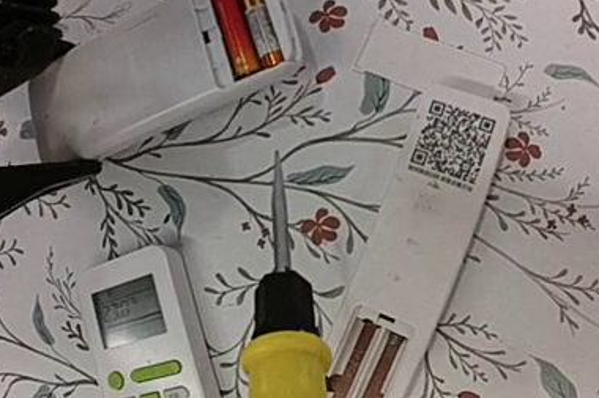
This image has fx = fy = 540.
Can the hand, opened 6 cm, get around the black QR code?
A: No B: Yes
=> B
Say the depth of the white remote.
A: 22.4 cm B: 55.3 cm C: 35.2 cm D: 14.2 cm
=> A
